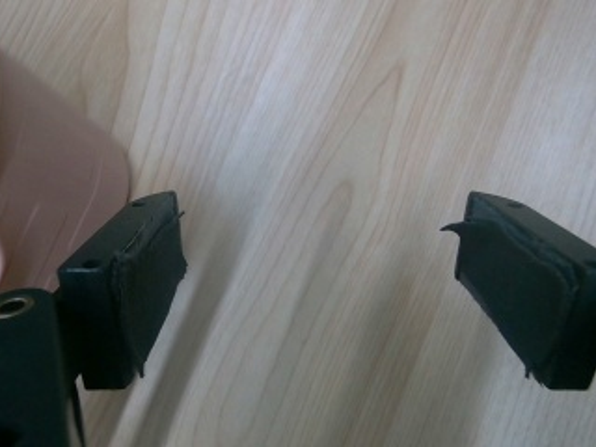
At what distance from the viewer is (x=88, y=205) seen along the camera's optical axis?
0.14 metres

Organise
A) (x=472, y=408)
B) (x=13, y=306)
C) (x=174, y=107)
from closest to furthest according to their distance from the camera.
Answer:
1. (x=13, y=306)
2. (x=472, y=408)
3. (x=174, y=107)

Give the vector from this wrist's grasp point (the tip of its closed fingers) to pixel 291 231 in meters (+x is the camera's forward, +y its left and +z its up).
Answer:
(0.042, 0.010, -0.001)

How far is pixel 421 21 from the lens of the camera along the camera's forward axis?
0.523ft

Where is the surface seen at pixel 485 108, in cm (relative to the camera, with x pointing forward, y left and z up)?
(14.9, -6.9, 4.2)

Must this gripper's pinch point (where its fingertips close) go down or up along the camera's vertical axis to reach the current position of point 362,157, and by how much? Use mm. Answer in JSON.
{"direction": "up", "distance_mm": 27}

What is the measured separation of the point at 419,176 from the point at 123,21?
15.1cm

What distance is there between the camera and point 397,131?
6.03 inches

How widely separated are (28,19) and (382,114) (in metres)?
0.18

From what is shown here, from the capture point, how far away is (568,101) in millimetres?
145

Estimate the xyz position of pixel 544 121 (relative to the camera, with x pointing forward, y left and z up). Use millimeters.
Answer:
(145, -88, 36)

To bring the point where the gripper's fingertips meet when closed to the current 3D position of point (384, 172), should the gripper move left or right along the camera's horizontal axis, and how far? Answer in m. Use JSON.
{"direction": "right", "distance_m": 0.024}

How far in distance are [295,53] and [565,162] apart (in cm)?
10.9

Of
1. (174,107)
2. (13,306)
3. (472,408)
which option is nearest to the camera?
(13,306)

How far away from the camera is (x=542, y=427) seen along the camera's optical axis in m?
0.13

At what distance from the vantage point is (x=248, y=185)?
0.16m

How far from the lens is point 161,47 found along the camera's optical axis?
17.9 centimetres

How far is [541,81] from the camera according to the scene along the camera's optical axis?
14.7 centimetres

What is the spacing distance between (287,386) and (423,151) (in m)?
0.10

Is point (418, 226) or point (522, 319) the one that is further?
point (418, 226)

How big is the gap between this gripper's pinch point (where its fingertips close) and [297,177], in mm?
50

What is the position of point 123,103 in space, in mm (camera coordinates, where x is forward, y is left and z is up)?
(177, 77, 53)

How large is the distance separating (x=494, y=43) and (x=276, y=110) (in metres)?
0.09

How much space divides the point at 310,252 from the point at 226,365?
5.2 cm

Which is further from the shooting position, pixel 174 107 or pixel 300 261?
pixel 174 107

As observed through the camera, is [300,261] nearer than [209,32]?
Yes

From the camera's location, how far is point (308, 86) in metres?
0.16
